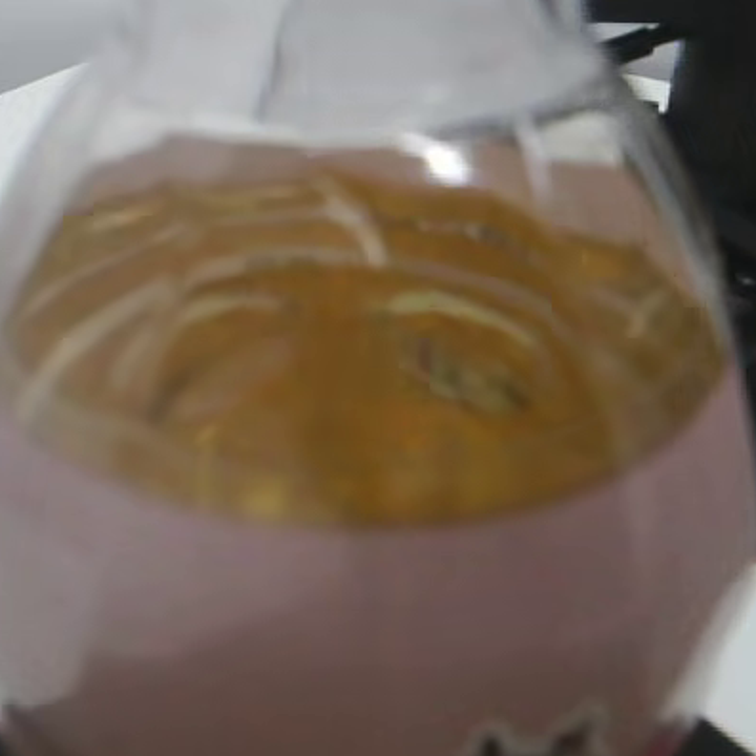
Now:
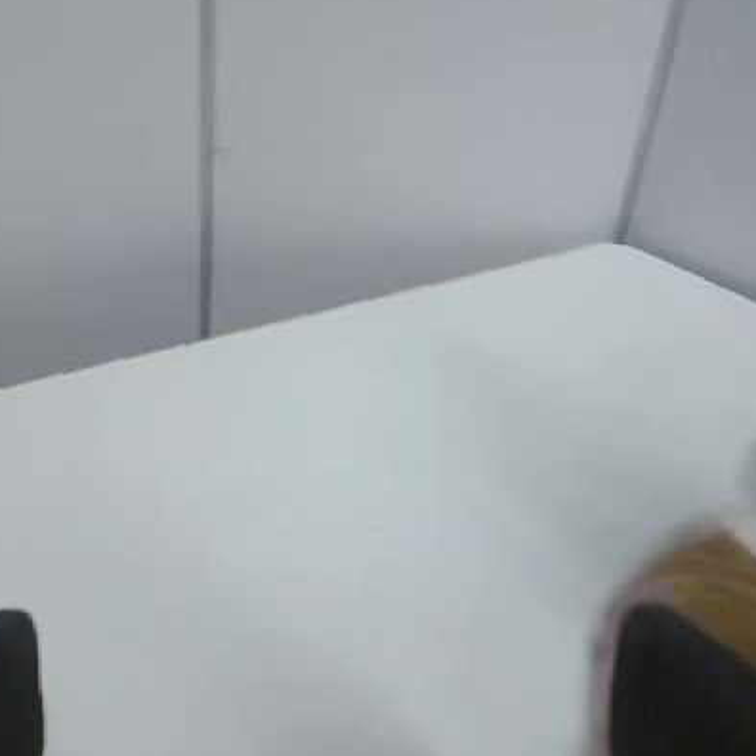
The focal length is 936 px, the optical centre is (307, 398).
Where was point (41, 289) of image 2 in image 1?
out of view
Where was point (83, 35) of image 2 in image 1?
out of view
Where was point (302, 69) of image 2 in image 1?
out of view
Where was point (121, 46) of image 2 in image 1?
out of view
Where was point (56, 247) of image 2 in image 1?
out of view
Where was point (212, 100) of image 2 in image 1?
out of view
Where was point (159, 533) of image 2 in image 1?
out of view
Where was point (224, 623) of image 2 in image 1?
out of view
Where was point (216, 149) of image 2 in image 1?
out of view
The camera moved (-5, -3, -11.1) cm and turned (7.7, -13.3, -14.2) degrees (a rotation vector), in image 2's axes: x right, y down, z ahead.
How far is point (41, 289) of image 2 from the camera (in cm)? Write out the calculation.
In image 1: out of view, so can't triangulate
Estimated depth ~ 56.1 cm
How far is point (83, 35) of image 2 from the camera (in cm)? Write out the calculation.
In image 1: out of view, so can't triangulate
Estimated depth ~ 50.6 cm
